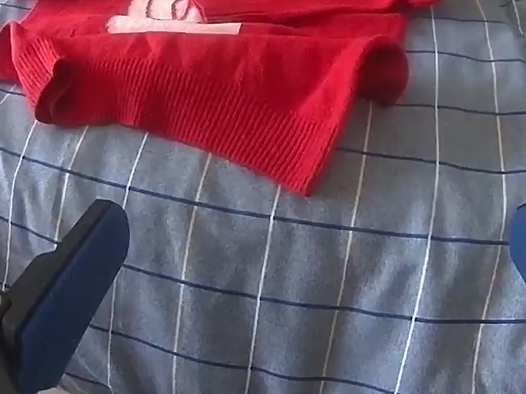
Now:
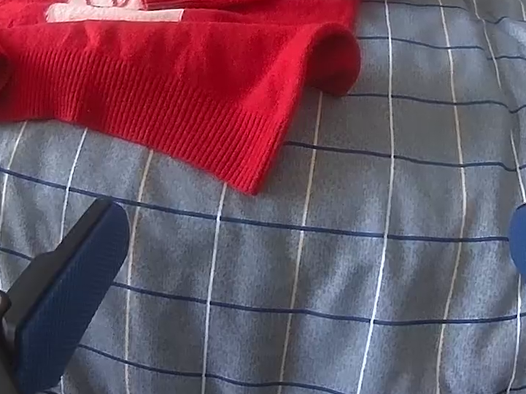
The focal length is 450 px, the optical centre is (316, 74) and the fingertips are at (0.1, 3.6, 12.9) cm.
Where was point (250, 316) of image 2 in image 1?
[298, 311]
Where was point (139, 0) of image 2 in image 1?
[198, 14]
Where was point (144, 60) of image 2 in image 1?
[204, 69]
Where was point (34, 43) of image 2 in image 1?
[97, 52]
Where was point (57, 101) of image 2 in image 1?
[120, 106]
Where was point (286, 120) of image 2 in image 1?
[338, 126]
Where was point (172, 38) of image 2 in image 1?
[231, 49]
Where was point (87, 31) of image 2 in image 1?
[148, 41]
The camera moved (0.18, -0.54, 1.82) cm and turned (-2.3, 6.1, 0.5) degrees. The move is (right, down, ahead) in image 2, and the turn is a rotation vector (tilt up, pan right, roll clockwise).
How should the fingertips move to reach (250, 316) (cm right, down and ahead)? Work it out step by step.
Same point in image 1: (298, 311)
Lens distortion: too large to triangulate
Estimated depth ≈ 23.0 cm
Right of the camera ≈ -3.8 cm
Down from the camera ≈ 13.9 cm
From the fingertips = (right, down, depth) - fingertips = (-3.8, 13.9, 23.0) - (0.1, 3.6, 12.9) = (-3.9, 10.3, 10.1) cm
Would closing now pinch that exact spot? no
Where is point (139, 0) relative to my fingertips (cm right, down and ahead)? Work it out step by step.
Same point in image 1: (198, 14)
Lens distortion: too large to triangulate
Estimated depth ≈ 33.3 cm
Right of the camera ≈ -14.0 cm
Down from the camera ≈ -5.9 cm
From the fingertips = (right, down, depth) - fingertips = (-14.0, -5.9, 33.3) - (0.1, 3.6, 12.9) = (-14.1, -9.5, 20.4) cm
Would closing now pinch that exact spot? no
